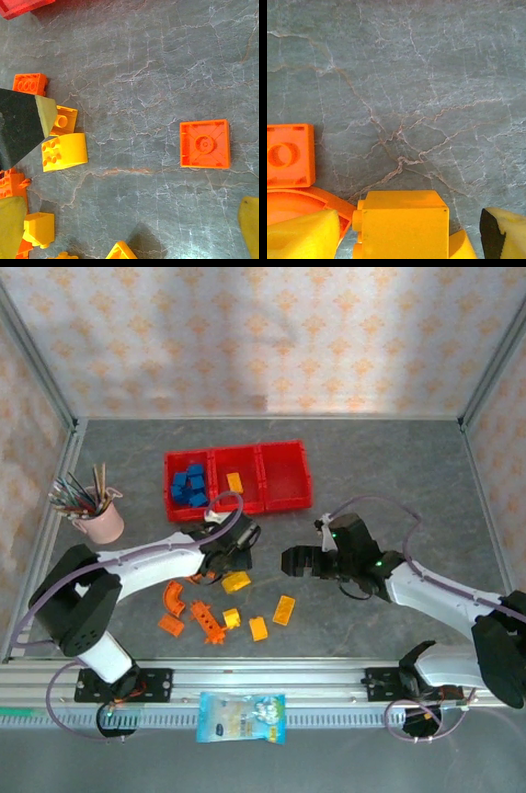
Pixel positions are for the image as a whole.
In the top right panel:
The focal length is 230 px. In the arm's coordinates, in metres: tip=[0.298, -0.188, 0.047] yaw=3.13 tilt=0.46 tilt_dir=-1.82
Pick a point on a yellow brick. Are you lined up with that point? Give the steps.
Yellow brick: at (403, 231)
Where the gripper would land: (405, 216)
Gap right in the picture ~ -0.001 m
Gap up in the picture ~ -0.006 m
Picture right, in the arm's axes = (cos(yaw), sin(yaw)) = (cos(3.13), sin(3.13)) = (-1.000, 0.012)
Picture up, in the arm's axes = (-sin(yaw), cos(yaw)) = (-0.012, -1.000)
Move = gap right * picture right + gap up * picture up = -0.001 * (-1.000, 0.012) + (-0.006) * (-0.012, -1.000) = (0.001, 0.006) m
Target = tip + move = (0.298, -0.188) + (0.001, 0.006) = (0.299, -0.182) m
Length of the move = sqrt(0.001**2 + 0.006**2) = 0.006 m
Lined up (within 0.02 m)? 0.006 < 0.02, so yes
